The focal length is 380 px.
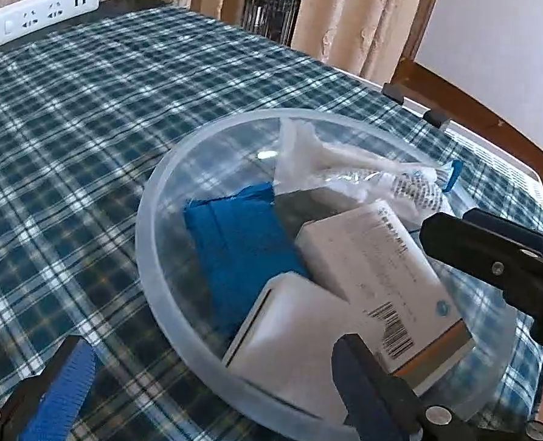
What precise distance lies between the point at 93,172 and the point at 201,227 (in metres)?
0.096

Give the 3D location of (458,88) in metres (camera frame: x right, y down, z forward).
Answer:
(1.350, -0.929, 2.313)

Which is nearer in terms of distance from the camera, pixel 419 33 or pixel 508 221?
pixel 508 221

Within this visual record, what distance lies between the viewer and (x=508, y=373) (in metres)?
0.193

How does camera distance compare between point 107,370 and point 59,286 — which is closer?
point 107,370

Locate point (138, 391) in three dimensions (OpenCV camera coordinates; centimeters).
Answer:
(-5.8, 7.7, 14.7)

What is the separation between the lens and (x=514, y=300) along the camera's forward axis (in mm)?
110

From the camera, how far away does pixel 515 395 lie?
18.3 cm

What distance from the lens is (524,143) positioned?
7.215 feet

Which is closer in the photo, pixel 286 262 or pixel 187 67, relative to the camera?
pixel 286 262

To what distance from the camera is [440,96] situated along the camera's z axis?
242.0 centimetres

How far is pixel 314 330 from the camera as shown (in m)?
0.135

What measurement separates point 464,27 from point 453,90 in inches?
18.64

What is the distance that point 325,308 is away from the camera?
14.0cm

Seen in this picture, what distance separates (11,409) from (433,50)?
2799mm

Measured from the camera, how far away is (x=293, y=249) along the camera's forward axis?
0.620ft

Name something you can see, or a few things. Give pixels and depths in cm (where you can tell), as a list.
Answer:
- clear round plastic bowl [152,249]
- plaid-covered counter [0,177]: 20.9 cm

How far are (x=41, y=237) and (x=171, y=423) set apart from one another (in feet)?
0.419
